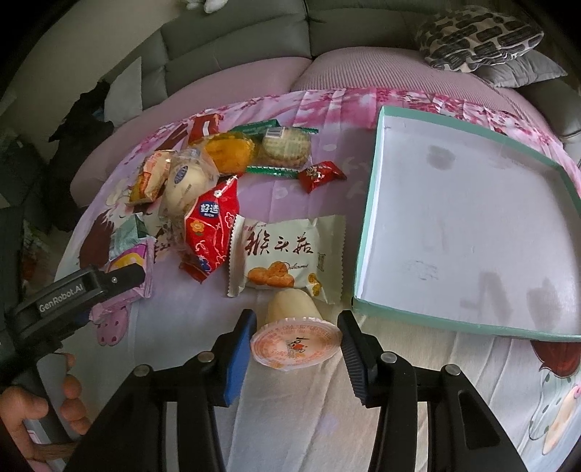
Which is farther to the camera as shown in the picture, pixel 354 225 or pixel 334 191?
pixel 334 191

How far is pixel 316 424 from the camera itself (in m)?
0.11

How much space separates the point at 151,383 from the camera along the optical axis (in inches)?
2.27

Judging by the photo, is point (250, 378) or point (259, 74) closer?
point (250, 378)

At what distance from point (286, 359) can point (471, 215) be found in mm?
185

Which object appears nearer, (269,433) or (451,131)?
(269,433)

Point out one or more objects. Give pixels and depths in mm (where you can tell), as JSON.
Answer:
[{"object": "small jelly cup", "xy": [296, 342], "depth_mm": 105}, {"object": "red candy", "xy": [319, 175], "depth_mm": 187}, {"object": "white biscuit pack", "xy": [287, 254], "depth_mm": 152}, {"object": "pink pack", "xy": [130, 262], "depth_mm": 160}, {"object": "patterned cushion", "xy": [479, 36]}, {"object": "grey sofa", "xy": [236, 47]}]

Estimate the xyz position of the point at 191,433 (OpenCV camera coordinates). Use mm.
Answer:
(-27, 47, 40)

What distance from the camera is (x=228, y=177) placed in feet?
0.77

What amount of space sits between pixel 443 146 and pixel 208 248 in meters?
0.27

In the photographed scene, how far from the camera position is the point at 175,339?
157 millimetres

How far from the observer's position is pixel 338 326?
11.1 cm

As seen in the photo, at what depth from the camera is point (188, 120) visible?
38.2 cm

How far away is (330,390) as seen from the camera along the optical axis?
116mm

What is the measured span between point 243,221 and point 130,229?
0.15m

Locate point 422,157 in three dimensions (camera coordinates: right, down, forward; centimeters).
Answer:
(13.3, -10.3, 18.9)

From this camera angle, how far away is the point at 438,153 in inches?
7.34
